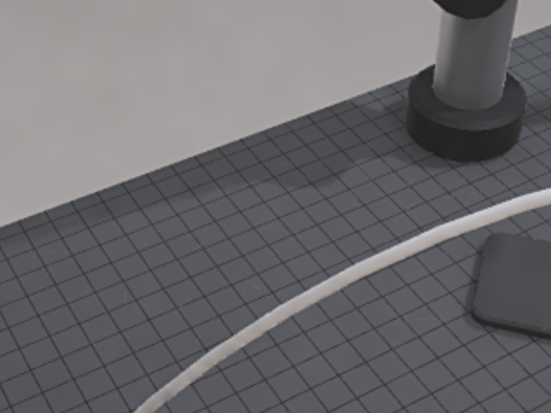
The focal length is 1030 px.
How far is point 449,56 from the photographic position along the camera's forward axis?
684mm

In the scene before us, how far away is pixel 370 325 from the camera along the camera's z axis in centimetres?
60.6

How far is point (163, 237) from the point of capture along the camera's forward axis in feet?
2.177

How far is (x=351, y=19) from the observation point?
102.91 inches

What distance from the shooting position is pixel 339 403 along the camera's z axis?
1.852 feet

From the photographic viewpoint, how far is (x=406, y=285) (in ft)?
2.066
